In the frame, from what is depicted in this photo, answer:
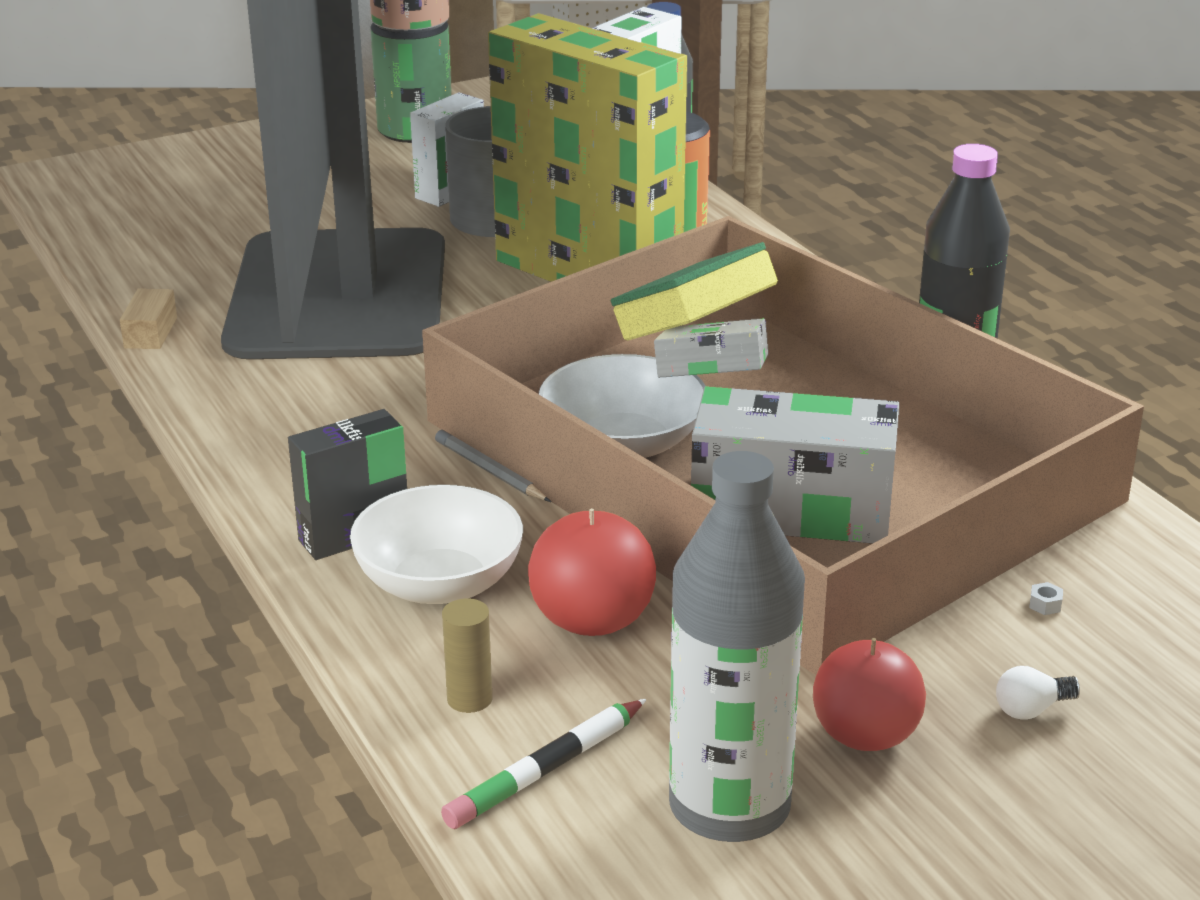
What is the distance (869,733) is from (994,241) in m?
0.45

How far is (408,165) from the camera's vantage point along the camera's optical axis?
1821 millimetres

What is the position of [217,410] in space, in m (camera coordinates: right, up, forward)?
(-0.283, 0.029, 1.428)

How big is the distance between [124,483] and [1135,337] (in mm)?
1476

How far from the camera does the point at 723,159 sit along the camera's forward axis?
3.46 metres

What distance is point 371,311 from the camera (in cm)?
154.2

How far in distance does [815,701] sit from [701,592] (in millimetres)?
161

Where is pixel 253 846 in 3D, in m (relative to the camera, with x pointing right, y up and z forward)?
(-0.350, -0.400, 1.947)

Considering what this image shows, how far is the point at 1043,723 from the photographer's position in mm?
1115

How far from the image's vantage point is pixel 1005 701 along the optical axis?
3.630 ft

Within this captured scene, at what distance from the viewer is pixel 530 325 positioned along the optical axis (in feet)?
4.71

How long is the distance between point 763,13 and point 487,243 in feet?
4.36

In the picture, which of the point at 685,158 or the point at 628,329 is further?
the point at 685,158

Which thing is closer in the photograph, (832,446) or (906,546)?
(906,546)

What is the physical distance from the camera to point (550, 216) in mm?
1576

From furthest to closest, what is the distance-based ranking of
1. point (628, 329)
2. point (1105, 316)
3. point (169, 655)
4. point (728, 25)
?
point (728, 25), point (1105, 316), point (169, 655), point (628, 329)

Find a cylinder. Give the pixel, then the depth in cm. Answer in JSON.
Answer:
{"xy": [467, 655], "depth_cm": 110.4}

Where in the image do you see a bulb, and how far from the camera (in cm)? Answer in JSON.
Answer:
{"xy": [1032, 691], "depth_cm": 110.0}

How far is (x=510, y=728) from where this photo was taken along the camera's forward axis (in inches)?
43.85
